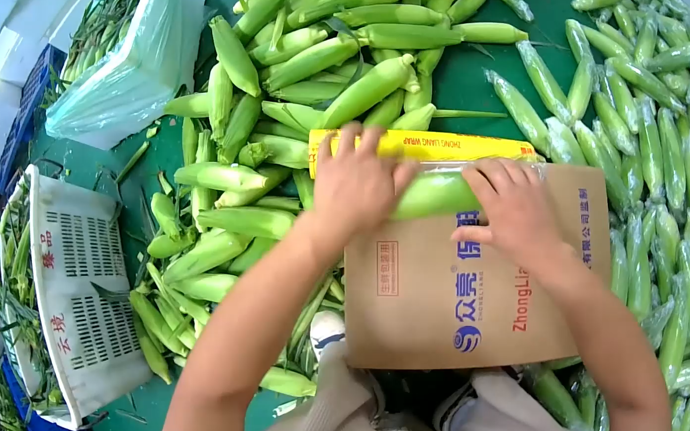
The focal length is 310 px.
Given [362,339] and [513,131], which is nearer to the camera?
[362,339]

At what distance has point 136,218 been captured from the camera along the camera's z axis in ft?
2.501

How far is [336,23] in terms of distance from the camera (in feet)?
1.637

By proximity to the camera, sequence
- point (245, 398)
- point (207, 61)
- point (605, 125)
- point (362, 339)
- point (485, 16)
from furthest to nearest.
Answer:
1. point (207, 61)
2. point (485, 16)
3. point (605, 125)
4. point (362, 339)
5. point (245, 398)

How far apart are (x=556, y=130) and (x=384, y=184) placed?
47.0cm

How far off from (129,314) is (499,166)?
953 millimetres

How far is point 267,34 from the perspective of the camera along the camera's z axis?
606 millimetres

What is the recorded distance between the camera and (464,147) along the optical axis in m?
0.488

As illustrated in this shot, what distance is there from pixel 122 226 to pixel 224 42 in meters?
0.635

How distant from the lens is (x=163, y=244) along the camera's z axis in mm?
665

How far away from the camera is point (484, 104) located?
2.037 ft

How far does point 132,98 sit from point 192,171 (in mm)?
357

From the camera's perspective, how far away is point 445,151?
480 mm

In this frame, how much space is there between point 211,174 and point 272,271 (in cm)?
35.1

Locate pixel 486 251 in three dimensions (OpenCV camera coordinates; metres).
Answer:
(0.197, 0.048, 0.390)

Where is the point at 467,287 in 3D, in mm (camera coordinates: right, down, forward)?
(170, 99, 391)

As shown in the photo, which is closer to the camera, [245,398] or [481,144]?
[245,398]

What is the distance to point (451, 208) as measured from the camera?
0.383m

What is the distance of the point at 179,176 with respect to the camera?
590 millimetres

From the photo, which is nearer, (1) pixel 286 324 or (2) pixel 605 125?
(1) pixel 286 324

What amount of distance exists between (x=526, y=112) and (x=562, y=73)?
243 millimetres

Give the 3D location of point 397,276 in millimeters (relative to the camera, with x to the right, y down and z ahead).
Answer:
(73, 84, 410)

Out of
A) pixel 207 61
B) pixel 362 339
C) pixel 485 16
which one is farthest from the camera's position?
pixel 207 61
